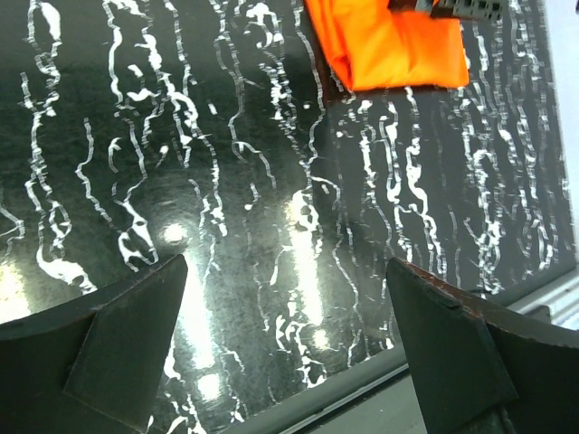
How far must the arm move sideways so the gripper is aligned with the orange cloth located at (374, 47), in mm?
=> 91mm right.
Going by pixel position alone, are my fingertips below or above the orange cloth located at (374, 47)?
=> Below.
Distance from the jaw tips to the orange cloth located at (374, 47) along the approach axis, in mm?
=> 307mm.
